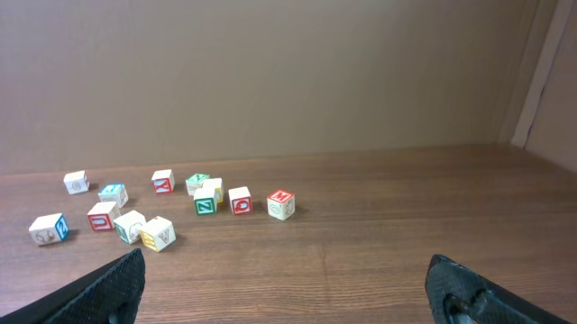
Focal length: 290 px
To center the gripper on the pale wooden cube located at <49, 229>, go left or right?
Left
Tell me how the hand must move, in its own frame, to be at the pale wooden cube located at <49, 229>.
Left: 32.2 cm; down: 17.5 cm; forward: 24.4 cm
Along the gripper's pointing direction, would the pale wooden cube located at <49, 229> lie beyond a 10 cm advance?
Yes
